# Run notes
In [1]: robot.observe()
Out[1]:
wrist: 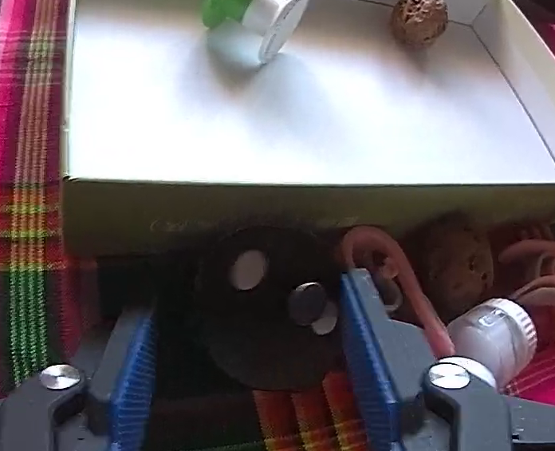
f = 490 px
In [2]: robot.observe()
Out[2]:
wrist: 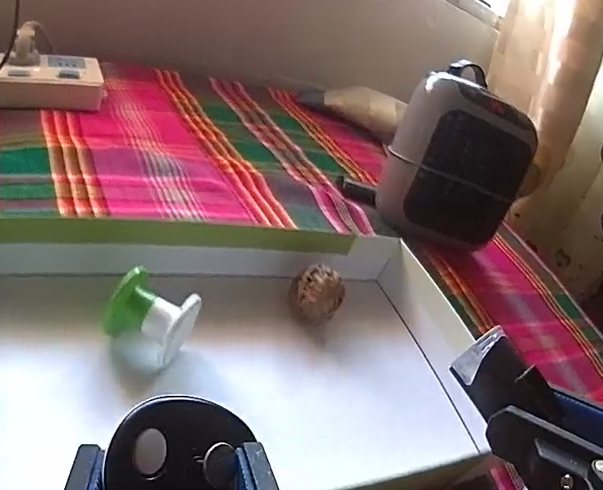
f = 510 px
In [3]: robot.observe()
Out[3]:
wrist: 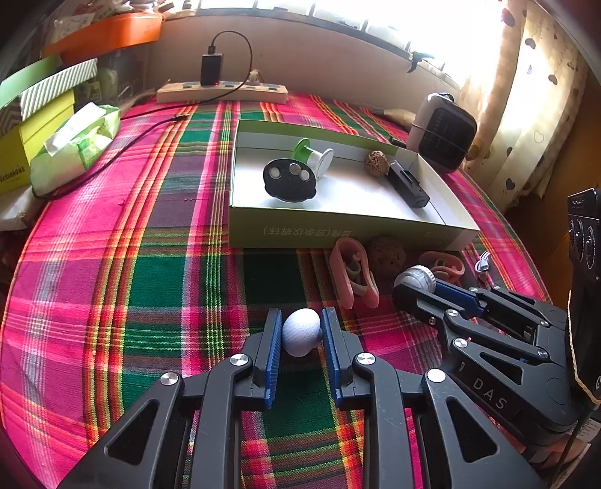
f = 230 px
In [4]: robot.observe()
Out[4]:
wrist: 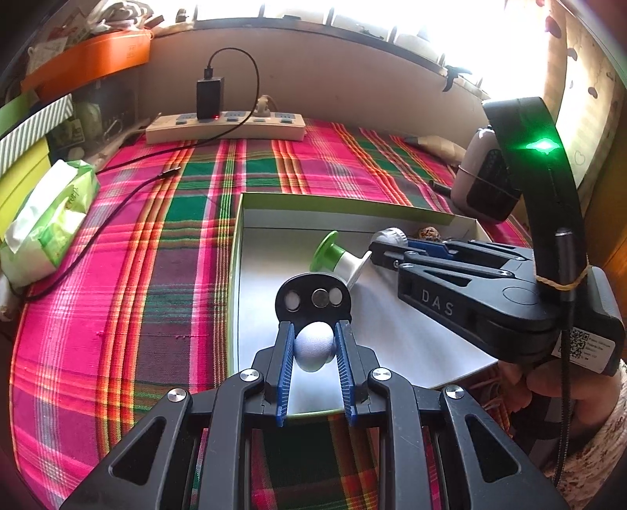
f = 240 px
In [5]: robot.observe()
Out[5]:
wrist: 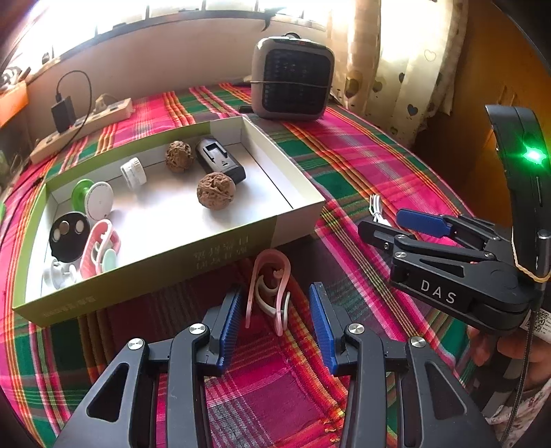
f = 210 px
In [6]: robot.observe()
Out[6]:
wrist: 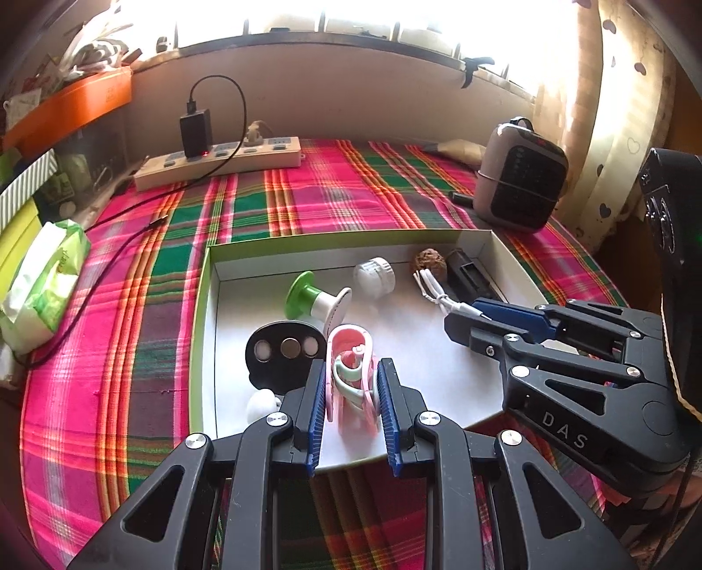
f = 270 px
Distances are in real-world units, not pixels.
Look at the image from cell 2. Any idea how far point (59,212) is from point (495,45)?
From point (59,212) to point (495,45) it is 22.9in.

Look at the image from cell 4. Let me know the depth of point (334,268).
The camera sees point (334,268) at a depth of 6.1in.

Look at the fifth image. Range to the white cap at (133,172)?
In camera coordinates, the white cap at (133,172) has a depth of 5.9in.

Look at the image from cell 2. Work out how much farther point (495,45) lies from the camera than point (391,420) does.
Measured from the camera, point (495,45) sits behind point (391,420) by 14.5in.

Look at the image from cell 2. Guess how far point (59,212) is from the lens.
Point (59,212) is at a depth of 10.6in.

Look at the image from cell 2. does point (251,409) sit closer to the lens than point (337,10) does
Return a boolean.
true

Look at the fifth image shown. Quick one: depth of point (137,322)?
The range from the camera to point (137,322) is 4.1in.

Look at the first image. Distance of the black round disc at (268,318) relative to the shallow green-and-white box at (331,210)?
The shallow green-and-white box at (331,210) and the black round disc at (268,318) are 1.3in apart.

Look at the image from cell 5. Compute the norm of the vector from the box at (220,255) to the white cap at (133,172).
The vector from the box at (220,255) to the white cap at (133,172) has a length of 4.7in.

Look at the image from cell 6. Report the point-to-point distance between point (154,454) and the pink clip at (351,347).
The real-world distance between point (154,454) and the pink clip at (351,347) is approximately 5.2in.

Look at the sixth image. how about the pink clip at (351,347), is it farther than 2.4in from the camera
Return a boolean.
true

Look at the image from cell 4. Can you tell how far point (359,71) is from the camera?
Seen from the camera, point (359,71) lies at a depth of 14.8in.

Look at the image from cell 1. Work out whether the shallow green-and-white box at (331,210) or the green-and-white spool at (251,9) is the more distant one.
As for the shallow green-and-white box at (331,210) and the green-and-white spool at (251,9), the farther away is the green-and-white spool.

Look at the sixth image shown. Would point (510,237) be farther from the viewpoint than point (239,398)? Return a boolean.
true

